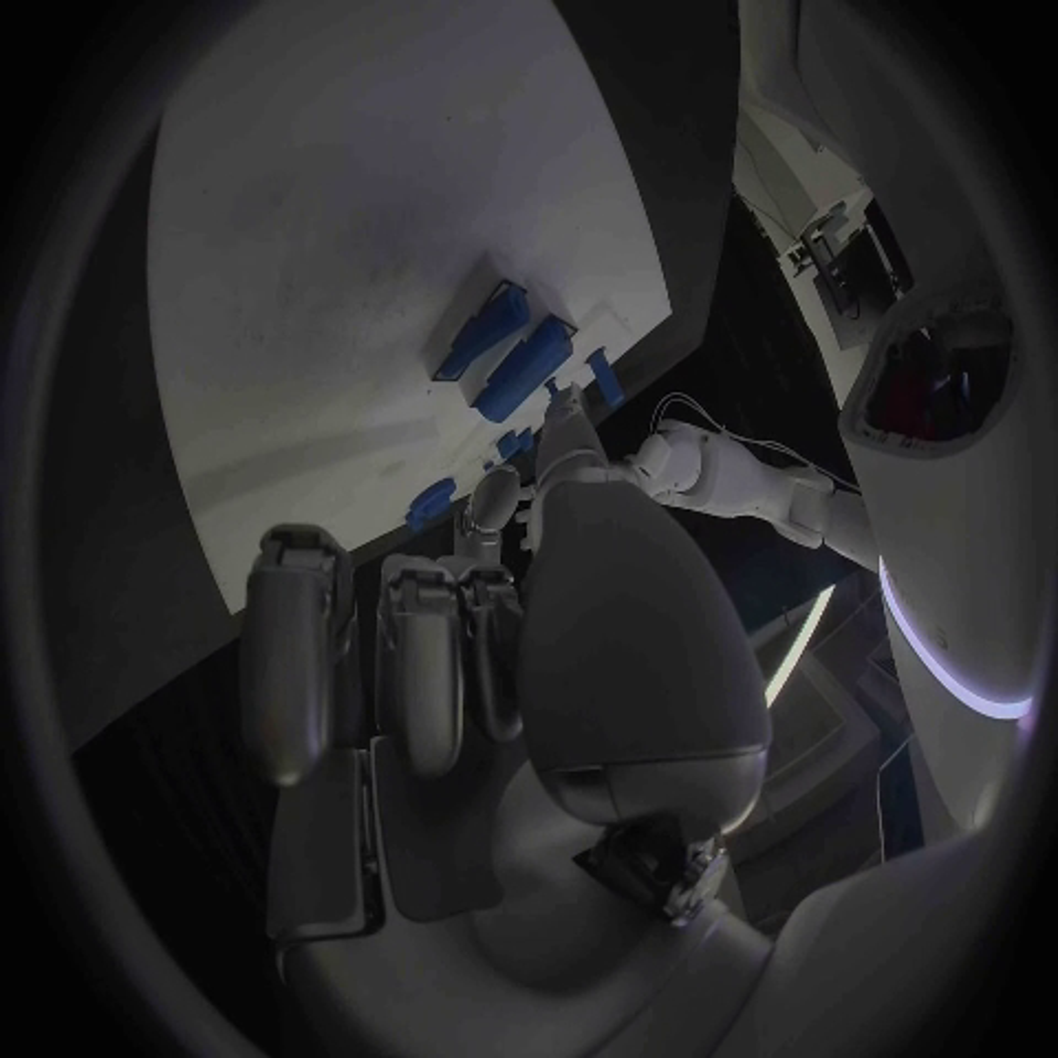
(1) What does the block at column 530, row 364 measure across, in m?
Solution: My estimate is 0.022 metres.
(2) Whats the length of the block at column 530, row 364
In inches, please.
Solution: Probably 2.6 inches.
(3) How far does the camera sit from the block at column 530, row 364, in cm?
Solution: The block at column 530, row 364 sits about 15.8 centimetres away.
